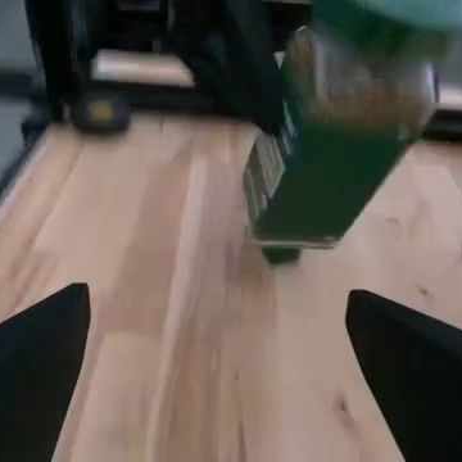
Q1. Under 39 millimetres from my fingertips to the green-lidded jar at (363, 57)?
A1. No.

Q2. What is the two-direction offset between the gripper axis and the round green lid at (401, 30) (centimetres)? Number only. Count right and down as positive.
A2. (+5.1, -6.9)

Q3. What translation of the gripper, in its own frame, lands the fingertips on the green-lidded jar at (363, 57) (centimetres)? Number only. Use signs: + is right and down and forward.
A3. (+4.3, -6.2, +3.7)

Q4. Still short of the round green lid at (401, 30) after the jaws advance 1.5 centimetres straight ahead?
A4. Yes.

